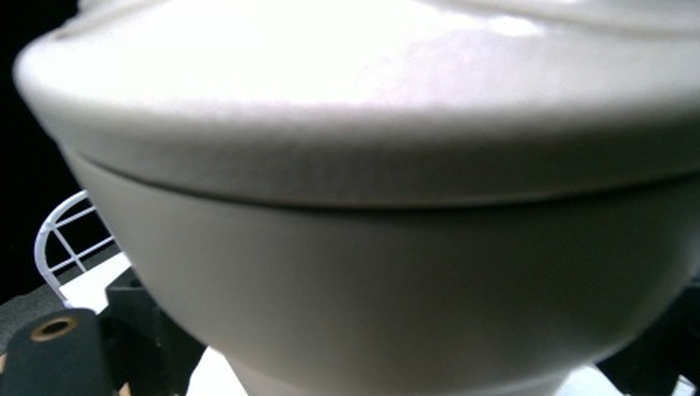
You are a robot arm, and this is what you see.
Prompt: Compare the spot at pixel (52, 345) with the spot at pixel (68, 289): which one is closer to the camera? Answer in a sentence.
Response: Weighing the spot at pixel (52, 345) against the spot at pixel (68, 289) for camera distance, the nearer is the spot at pixel (52, 345).

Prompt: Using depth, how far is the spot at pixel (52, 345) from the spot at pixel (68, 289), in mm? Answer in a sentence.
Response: Taking depth into account, the spot at pixel (52, 345) and the spot at pixel (68, 289) are 209 millimetres apart.

